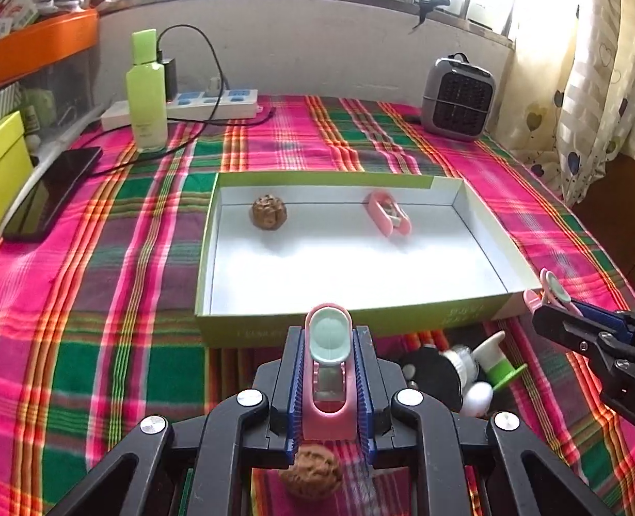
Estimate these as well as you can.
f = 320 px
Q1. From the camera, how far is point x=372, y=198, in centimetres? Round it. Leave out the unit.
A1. 28

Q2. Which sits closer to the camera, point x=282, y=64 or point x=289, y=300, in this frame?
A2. point x=289, y=300

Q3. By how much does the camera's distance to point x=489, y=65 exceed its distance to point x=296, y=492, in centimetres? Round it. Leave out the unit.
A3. 48

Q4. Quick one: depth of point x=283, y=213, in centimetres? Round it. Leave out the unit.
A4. 25

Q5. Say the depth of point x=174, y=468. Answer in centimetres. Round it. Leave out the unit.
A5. 6

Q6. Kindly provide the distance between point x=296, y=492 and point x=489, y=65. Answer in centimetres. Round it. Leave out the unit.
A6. 87

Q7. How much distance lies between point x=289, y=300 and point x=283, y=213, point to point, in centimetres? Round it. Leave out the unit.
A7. 8

